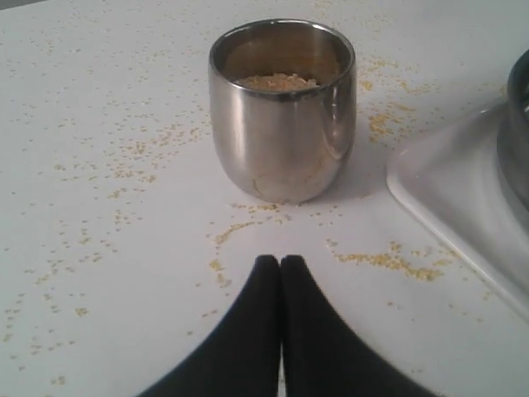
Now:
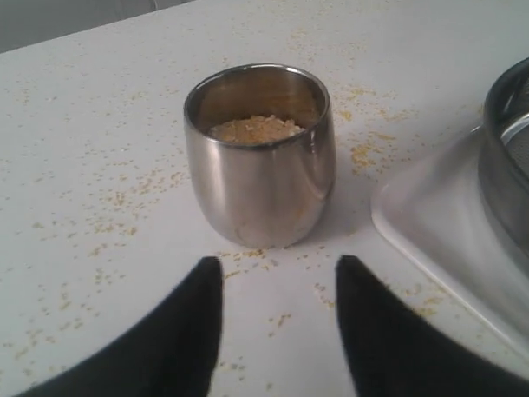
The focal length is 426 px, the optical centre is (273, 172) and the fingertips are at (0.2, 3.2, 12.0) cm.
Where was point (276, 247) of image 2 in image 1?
[290, 202]
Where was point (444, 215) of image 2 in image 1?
[459, 185]
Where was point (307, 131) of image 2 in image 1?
[330, 85]
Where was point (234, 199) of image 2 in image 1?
[254, 148]
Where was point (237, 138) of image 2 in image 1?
[261, 88]
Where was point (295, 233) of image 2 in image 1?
[310, 189]
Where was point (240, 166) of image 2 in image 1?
[262, 115]
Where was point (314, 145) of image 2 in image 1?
[335, 106]
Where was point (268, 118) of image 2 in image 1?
[290, 76]
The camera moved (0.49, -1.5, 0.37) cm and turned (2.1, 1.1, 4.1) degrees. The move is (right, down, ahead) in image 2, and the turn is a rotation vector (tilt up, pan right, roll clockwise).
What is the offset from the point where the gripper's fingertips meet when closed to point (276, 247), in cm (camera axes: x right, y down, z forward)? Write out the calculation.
In image 1: (290, 202)
Lens distortion: small
Without the rotation = (290, 202) rotated by (-2.1, -1.1, -4.1) degrees = (285, 217)
Shift in y = 217 − 247 = -30 px
Pixels from centre = 217 − 172 = 45 px
Depth = (focal length × move down − pixels from centre × move ahead) ÷ shift = (426 × (-1.5) − 45 × 0.37) ÷ (-30) = (-639 − 16.65) ÷ (-30) = -655.65 ÷ (-30) = 21.9 cm
Right of the camera = (x − centre x) × depth ÷ focal length = (276 − 273) × 21.9 ÷ 426 = 0.2 cm
Down from the camera = (y − centre y) × depth ÷ focal length = (247 − 172) × 21.9 ÷ 426 = 3.9 cm
Offset = (right, down, depth) − fingertips = (0.2, 3.9, 21.9) − (0.2, 3.2, 12.0) = (0.0, 0.7, 9.9) cm
Between the fingers? no
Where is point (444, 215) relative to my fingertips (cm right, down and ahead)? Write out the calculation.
In image 1: (459, 185)
Lens distortion: small
Without the rotation = (459, 185) rotated by (-2.1, -1.1, -4.1) degrees = (451, 188)
Shift in y = 188 − 215 = -27 px
Pixels from centre = 188 − 172 = 16 px
Depth = (focal length × move down − pixels from centre × move ahead) ÷ shift = (426 × (-1.5) − 16 × 0.37) ÷ (-27) = (-639 − 5.92) ÷ (-27) = -644.92 ÷ (-27) = 23.9 cm
Right of the camera = (x − centre x) × depth ÷ focal length = (444 − 273) × 23.9 ÷ 426 = 9.6 cm
Down from the camera = (y − centre y) × depth ÷ focal length = (215 − 172) × 23.9 ÷ 426 = 2.4 cm
Offset = (right, down, depth) − fingertips = (9.6, 2.4, 23.9) − (0.2, 3.2, 12.0) = (9.4, -0.8, 11.9) cm
Between the fingers? no
